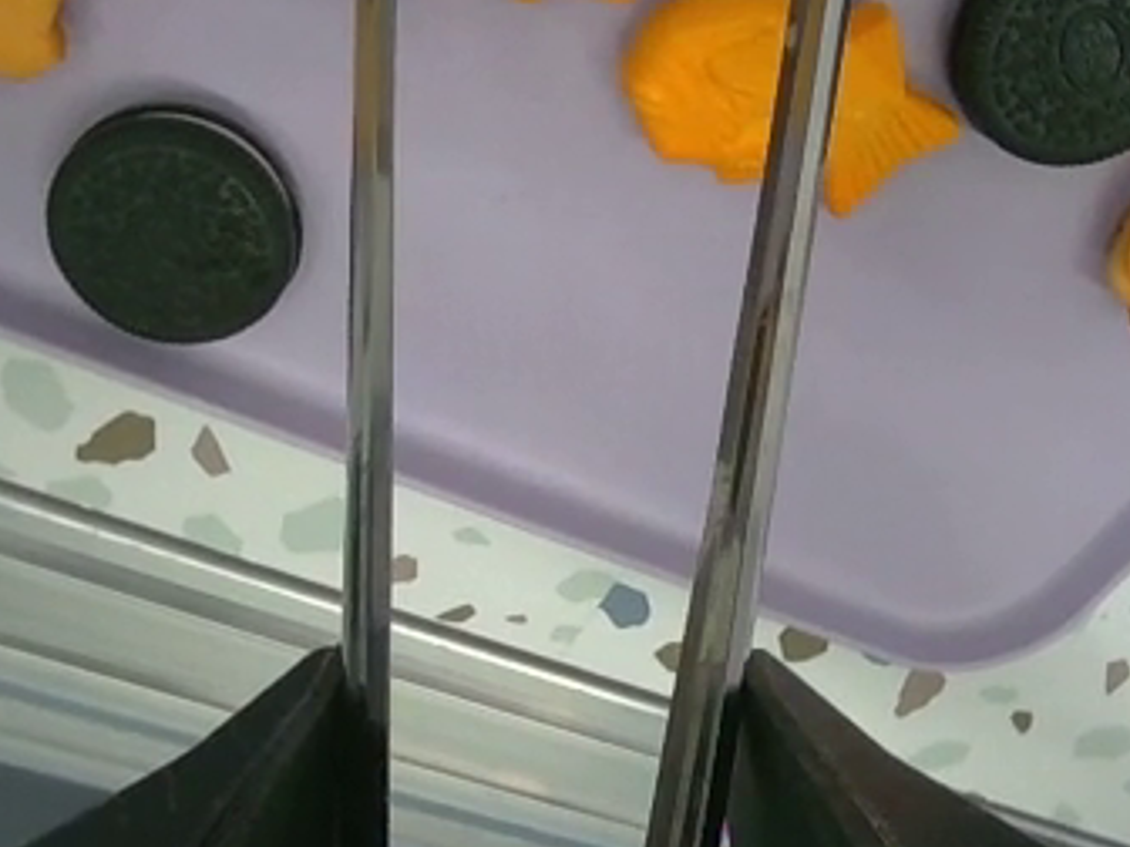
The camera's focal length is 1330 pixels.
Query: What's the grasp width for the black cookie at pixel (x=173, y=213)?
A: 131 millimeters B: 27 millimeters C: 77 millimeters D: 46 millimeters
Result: D: 46 millimeters
